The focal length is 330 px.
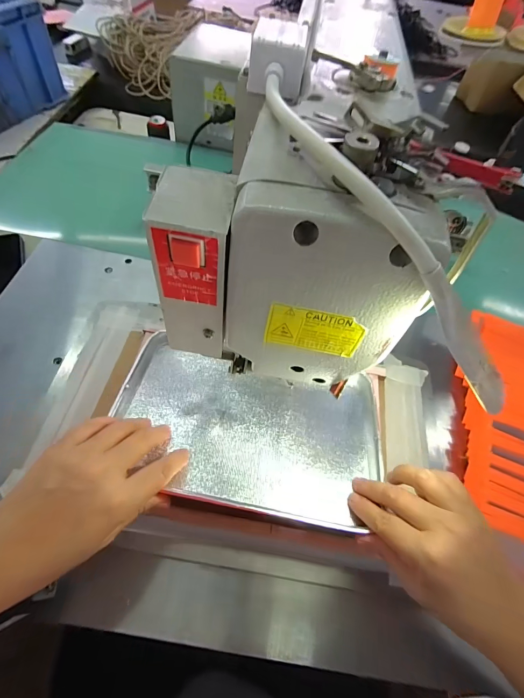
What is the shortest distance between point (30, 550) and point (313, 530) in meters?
0.215

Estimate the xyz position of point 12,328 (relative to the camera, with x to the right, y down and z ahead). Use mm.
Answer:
(-307, -25, 406)

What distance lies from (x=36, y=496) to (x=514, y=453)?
43.2cm

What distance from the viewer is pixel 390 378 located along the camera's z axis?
1.350 ft

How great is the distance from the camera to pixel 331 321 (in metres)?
0.200

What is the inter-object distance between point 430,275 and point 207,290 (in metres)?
0.122

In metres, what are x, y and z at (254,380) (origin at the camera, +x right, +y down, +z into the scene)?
(-0.009, 0.036, 0.381)

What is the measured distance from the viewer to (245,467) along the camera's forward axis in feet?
1.033

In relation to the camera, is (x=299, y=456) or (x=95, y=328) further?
(x=95, y=328)

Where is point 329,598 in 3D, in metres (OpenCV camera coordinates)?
(0.081, 0.298, 0.395)

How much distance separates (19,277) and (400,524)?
0.505 m

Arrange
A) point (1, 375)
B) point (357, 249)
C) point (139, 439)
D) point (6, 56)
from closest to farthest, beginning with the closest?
point (357, 249) < point (139, 439) < point (1, 375) < point (6, 56)

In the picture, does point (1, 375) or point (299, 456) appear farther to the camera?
point (1, 375)

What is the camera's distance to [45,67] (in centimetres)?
68.3

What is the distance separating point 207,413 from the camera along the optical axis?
1.133ft

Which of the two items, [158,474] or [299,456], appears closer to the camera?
[158,474]

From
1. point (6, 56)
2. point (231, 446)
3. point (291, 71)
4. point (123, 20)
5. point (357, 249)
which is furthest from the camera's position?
point (123, 20)

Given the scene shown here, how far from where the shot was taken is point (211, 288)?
0.200 metres

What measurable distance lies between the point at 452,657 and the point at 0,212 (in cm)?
79.4

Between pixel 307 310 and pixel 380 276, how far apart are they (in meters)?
0.044

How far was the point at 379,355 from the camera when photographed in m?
0.218

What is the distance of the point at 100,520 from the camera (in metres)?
0.223

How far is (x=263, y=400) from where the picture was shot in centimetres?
36.6
